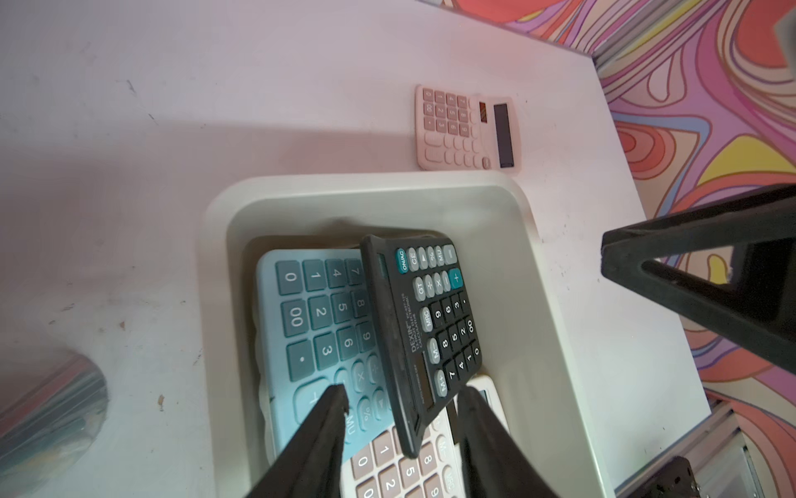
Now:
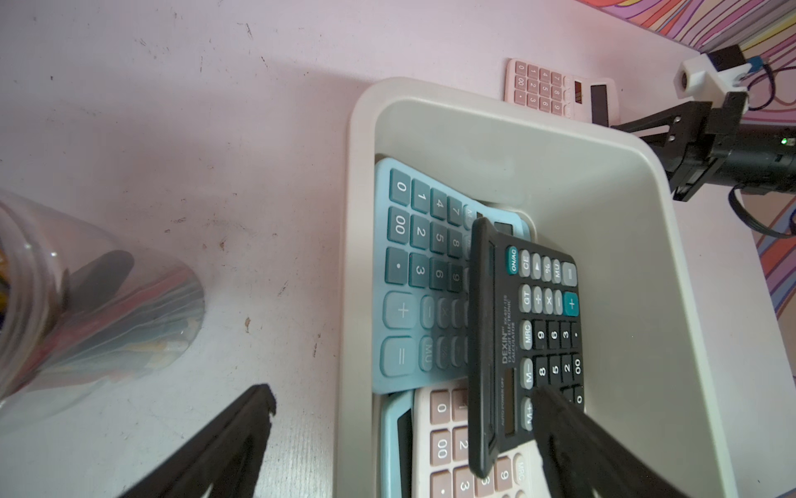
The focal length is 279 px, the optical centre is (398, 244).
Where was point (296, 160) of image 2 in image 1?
[201, 219]
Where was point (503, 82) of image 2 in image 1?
[413, 109]
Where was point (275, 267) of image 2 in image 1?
[187, 335]
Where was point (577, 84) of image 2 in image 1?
[482, 104]
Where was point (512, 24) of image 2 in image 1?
[418, 50]
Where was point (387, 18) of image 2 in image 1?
[288, 57]
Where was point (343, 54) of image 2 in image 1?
[244, 100]
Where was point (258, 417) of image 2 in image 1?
on the gripper
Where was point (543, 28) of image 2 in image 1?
[449, 50]
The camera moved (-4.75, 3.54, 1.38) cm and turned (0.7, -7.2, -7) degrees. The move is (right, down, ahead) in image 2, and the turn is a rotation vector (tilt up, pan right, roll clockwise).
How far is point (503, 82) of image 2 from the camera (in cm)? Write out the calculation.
Same point in image 1: (413, 109)
Lens distortion: small, but non-square pixels can throw off triangulation
Estimated depth ≈ 36.5 cm
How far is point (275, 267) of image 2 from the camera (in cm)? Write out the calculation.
Same point in image 1: (187, 335)
Lens distortion: small
Corrected for the turn = (187, 335) rotated by (-0.7, 7.2, 7) degrees = (228, 309)
Shift in x = 228 - 275 = -47 px
Pixels from centre = 228 - 398 = -170 px
Depth = (focal length · move right - pixels from centre · move ahead) / shift = (279 · (-4.75) - (-170) · 1.38) / (-47) = (-1325.25 - (-234.6)) / (-47) = -1090.65 / (-47) = 23.2 cm
